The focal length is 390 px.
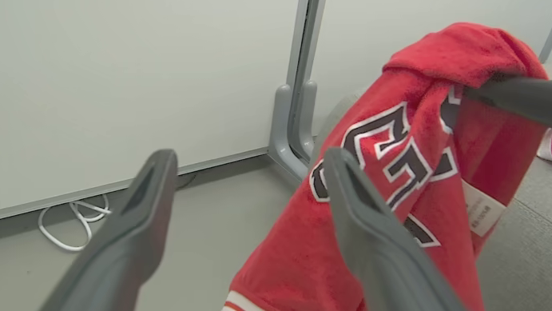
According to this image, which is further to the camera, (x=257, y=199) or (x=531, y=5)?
(x=531, y=5)

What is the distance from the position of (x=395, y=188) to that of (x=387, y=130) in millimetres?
26

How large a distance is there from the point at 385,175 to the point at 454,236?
0.169 ft

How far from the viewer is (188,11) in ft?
2.21

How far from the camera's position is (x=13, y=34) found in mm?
546

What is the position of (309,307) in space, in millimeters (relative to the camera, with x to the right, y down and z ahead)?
(18, 80, 210)

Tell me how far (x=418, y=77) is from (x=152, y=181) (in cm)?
13.1

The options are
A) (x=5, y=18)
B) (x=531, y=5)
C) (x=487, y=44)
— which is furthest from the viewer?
(x=531, y=5)

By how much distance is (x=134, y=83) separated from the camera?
689mm

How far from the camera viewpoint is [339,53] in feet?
3.05

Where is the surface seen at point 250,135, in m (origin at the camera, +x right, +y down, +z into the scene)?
(-0.059, -0.047, 0.911)

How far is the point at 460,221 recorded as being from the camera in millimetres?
191

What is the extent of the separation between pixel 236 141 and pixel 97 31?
38.6 centimetres

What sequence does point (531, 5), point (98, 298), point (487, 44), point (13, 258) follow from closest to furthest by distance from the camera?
point (98, 298) < point (487, 44) < point (13, 258) < point (531, 5)

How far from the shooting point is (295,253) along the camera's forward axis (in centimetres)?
20.4

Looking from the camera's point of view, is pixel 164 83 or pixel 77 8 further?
pixel 164 83

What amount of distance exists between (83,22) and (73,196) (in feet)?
1.10

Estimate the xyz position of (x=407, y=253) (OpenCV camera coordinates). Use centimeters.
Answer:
(2.4, 1.8, 7.2)

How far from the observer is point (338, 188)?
90mm

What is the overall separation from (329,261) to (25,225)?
76.5 cm

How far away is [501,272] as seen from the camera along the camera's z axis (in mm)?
426

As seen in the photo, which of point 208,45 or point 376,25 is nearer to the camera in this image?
point 208,45

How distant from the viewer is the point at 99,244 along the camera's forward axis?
75mm
